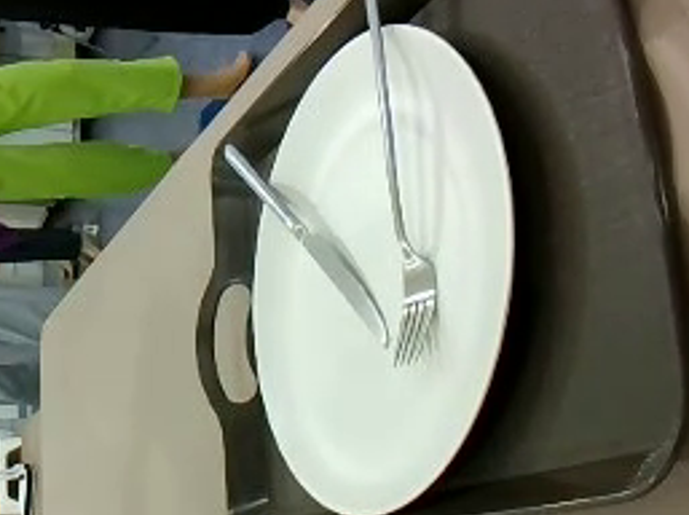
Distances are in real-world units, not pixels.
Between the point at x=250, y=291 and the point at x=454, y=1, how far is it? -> 27.1 cm
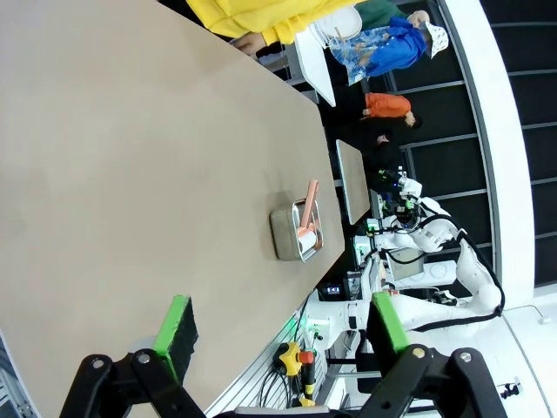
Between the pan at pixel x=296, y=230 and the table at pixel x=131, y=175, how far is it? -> 35.3 cm
